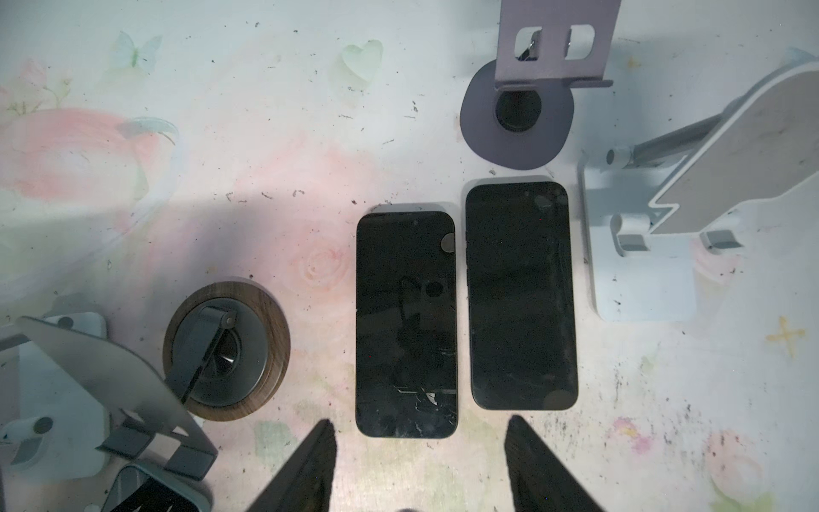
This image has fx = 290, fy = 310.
Q: Based on the wrist camera image, which vertical direction must the end effector shift to point directly at the white folding stand at (x=663, y=189)?
A: Up
Q: How much left-right adjustment before the fingers are lined up with the white folding stand at (x=663, y=189)? Write numbers in words.
A: Five inches right
Q: how far till the fingertips are even with the white folding stand at (x=663, y=189)
Write numbers in words.
A: Three inches
Q: How much reach is still needed along the approach axis to get level with the phone at (x=405, y=242)? Write numbers in words.
A: Five inches
